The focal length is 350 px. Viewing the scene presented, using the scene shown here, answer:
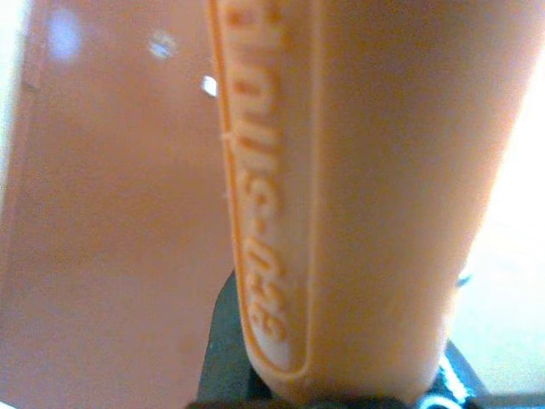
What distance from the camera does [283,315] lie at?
67 mm

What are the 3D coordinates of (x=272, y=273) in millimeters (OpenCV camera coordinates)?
(-1, 13, 65)

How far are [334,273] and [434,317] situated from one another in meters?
0.020

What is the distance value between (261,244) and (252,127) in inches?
0.84

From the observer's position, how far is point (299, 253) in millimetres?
61

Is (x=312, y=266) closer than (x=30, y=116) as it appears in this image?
Yes

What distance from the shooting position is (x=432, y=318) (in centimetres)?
6.1

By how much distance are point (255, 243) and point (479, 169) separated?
0.039m

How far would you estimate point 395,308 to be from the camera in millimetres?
60

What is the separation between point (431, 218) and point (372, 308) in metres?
0.019

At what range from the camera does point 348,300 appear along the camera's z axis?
2.39 inches

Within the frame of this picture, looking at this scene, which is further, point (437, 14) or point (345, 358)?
point (345, 358)

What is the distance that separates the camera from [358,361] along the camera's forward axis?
2.54 inches

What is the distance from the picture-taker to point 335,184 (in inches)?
2.13

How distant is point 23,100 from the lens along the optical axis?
67.8cm

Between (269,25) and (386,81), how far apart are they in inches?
0.75

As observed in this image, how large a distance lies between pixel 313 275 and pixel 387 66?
36mm

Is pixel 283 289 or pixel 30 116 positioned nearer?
pixel 283 289

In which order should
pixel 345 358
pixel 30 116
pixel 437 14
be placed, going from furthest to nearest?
1. pixel 30 116
2. pixel 345 358
3. pixel 437 14

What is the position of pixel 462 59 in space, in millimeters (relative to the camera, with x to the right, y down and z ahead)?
(24, -19, 45)

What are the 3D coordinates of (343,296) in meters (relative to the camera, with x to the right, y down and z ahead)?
(0.012, 0.016, 0.061)

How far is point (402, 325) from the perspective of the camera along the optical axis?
61 mm

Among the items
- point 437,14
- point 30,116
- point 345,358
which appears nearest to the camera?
point 437,14
